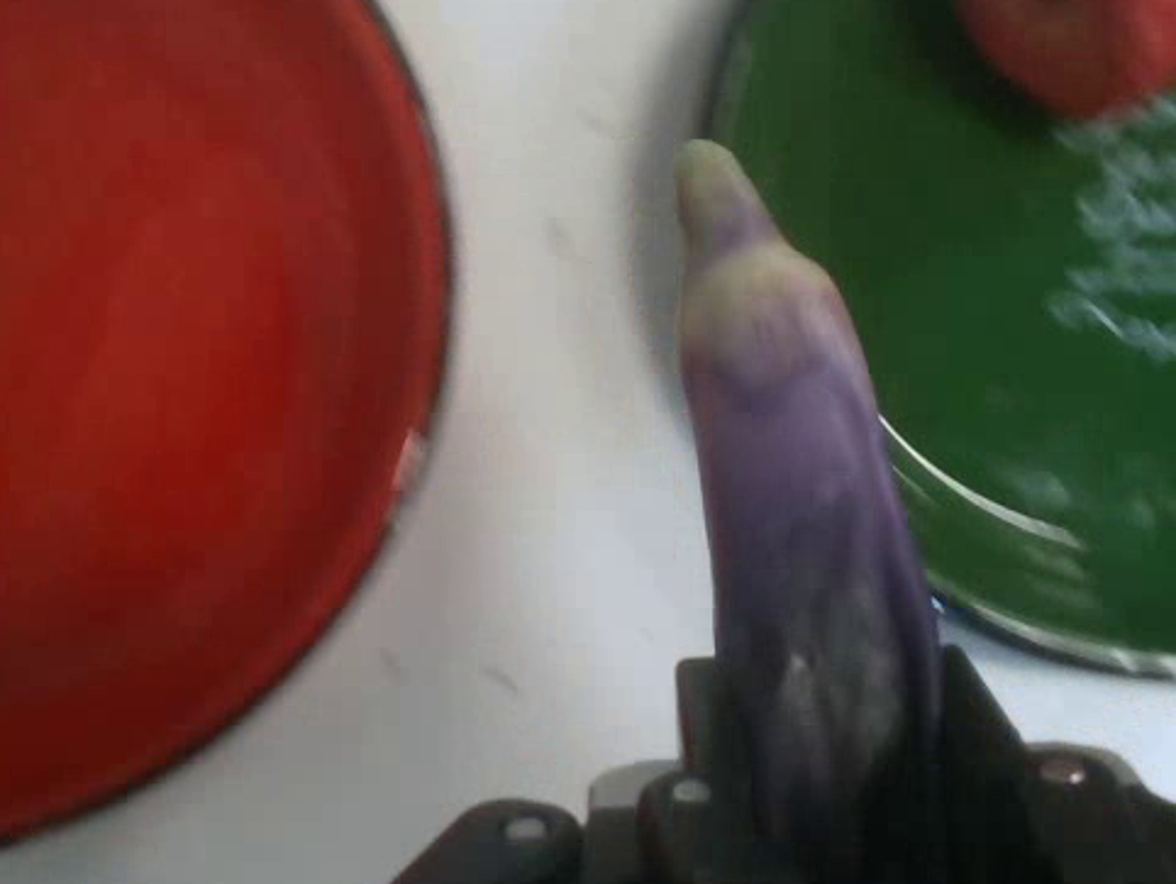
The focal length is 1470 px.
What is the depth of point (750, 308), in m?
0.17
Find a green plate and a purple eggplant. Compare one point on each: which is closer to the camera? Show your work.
Green plate: at (1096, 306), depth ≈ 35.0 cm
Purple eggplant: at (825, 614), depth ≈ 15.8 cm
Compare the depths: 15.8 < 35.0
Answer: purple eggplant
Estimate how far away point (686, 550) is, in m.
0.35
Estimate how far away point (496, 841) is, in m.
0.13
